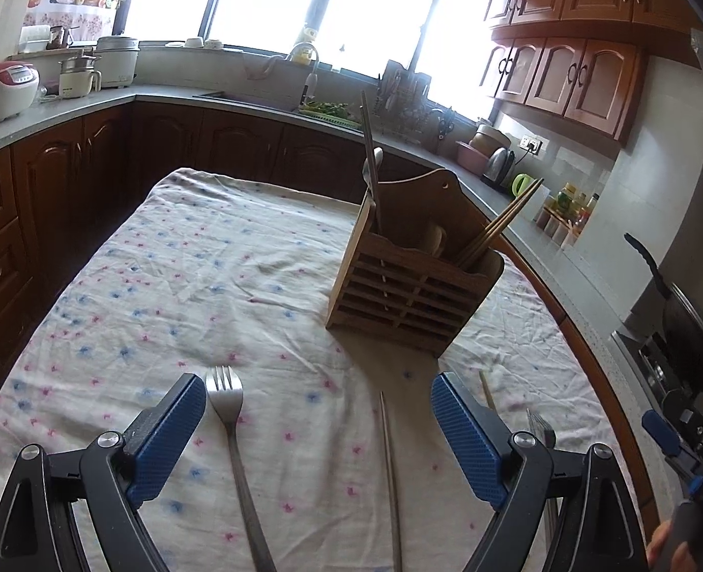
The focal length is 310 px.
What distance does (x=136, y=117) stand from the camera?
989 mm

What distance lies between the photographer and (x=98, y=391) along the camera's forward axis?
0.563 feet

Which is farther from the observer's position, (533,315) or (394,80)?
(394,80)

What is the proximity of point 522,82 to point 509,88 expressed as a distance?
109 millimetres

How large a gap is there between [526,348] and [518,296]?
17.4cm

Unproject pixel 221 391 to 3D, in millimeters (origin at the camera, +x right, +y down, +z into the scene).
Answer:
(-97, 80, 213)

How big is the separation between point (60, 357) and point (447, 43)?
227.1cm

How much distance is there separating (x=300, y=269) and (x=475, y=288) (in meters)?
0.21

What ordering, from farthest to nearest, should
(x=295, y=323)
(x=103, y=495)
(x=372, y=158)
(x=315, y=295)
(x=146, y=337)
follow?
1. (x=315, y=295)
2. (x=295, y=323)
3. (x=372, y=158)
4. (x=146, y=337)
5. (x=103, y=495)

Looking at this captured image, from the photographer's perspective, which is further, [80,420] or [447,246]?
[447,246]

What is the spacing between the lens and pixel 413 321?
1.062ft

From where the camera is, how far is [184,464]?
0.17 metres

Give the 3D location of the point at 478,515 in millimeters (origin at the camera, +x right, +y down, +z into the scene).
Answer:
(119, 198, 205)

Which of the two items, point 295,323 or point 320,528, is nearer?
point 320,528

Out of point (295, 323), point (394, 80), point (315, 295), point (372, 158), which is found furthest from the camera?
point (394, 80)

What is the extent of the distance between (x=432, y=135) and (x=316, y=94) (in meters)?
0.67

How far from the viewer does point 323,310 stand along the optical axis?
1.139 feet

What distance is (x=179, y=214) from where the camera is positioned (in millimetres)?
401

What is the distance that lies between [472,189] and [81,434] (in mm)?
1252

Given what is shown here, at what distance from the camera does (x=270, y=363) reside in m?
0.27

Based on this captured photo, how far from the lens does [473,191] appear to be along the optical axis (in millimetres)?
1065

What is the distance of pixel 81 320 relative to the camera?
20.8 centimetres

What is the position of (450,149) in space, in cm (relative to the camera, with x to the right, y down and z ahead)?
(58.9, -78.2, 164.0)
